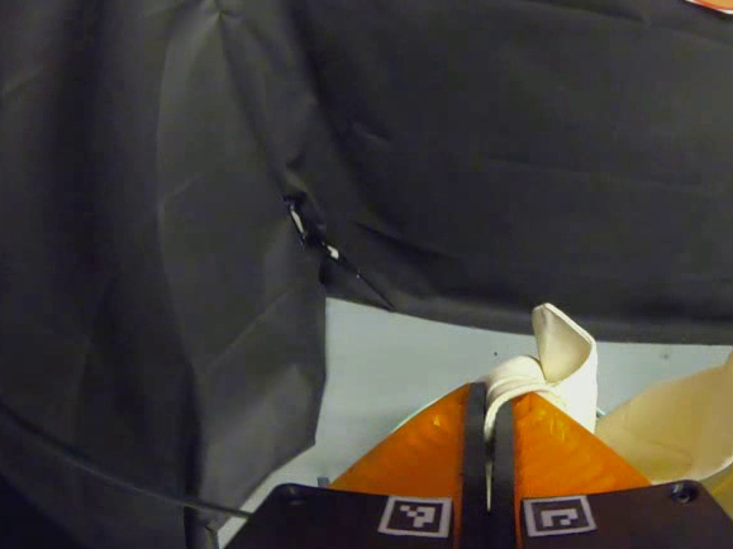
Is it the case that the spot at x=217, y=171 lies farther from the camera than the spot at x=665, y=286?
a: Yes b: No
b
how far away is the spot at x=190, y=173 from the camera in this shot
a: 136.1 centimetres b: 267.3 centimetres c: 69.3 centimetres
c
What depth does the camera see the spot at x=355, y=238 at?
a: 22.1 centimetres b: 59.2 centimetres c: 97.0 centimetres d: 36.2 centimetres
c
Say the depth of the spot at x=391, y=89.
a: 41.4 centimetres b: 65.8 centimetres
b
